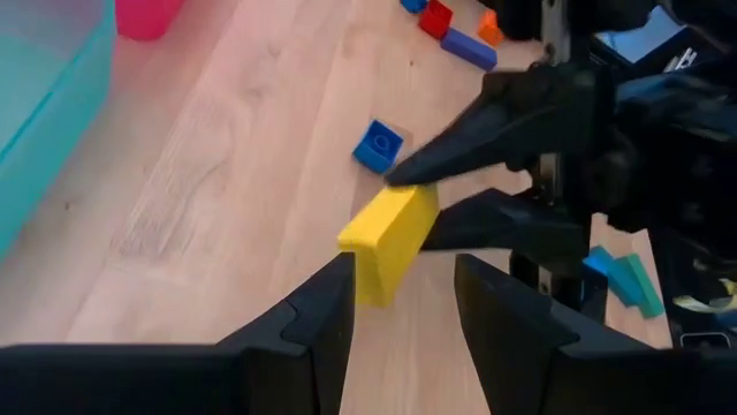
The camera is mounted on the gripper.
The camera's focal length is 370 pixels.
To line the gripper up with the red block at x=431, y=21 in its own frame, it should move 5.7 cm to the right and 11.5 cm up.
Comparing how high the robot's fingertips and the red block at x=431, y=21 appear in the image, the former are lower.
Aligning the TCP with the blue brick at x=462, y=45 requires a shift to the right.
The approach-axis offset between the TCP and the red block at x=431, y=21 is 37.8 cm.
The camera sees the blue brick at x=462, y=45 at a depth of 43.8 cm.
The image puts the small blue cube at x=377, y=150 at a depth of 31.2 cm.
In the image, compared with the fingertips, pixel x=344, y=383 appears lower.
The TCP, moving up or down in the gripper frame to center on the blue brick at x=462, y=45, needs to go 9.0 cm up.
